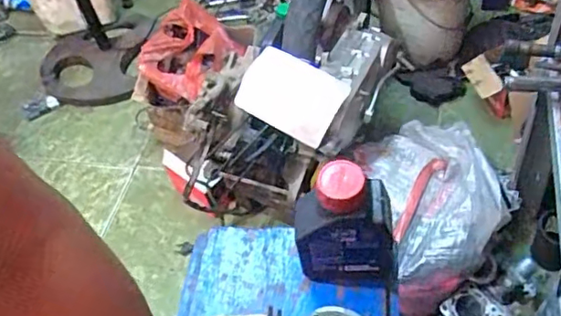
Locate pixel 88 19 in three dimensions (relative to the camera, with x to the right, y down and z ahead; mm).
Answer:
(-580, -427, 1771)

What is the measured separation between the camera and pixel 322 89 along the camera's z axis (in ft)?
3.55

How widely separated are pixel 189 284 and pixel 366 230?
265 mm

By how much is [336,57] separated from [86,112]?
0.85m

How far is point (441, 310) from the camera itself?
1042 mm

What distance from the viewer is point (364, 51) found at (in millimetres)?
1209

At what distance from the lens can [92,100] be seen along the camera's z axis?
1725mm

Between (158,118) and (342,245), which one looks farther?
(158,118)

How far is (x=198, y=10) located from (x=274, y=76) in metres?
0.47

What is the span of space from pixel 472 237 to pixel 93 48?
1312mm

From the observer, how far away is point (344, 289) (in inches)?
28.03

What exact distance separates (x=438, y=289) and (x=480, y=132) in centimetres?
49.9

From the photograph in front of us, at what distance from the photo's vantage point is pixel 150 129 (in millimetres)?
1487

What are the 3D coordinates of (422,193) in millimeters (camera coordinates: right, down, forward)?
(294, 73, 1106)

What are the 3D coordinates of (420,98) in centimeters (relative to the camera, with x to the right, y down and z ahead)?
(39.3, -16.7, 148.8)

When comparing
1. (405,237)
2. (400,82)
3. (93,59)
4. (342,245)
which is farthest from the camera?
(93,59)

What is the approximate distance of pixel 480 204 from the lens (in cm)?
100.2

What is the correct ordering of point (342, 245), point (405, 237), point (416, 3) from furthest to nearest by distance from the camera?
1. point (416, 3)
2. point (405, 237)
3. point (342, 245)

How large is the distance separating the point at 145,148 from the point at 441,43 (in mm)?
840

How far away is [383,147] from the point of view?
1.21 metres

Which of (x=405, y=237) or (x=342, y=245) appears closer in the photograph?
(x=342, y=245)

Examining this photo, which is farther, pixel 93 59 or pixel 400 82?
pixel 93 59

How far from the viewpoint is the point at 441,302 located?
1050 mm
